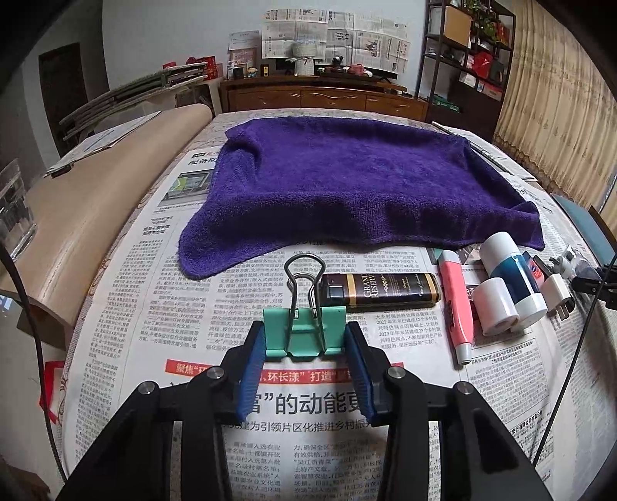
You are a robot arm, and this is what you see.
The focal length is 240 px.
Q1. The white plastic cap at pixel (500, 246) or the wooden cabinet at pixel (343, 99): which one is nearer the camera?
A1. the white plastic cap

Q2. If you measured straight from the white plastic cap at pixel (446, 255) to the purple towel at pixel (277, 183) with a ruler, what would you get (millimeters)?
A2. ~165 mm

